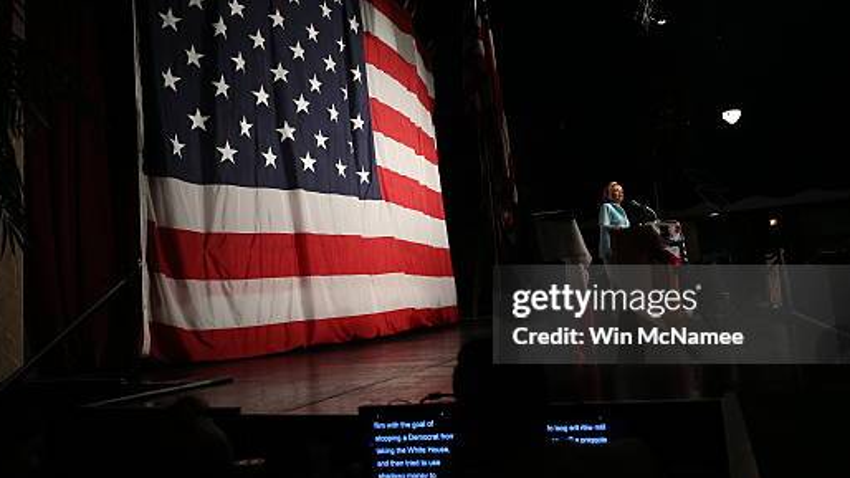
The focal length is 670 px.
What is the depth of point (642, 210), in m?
4.467
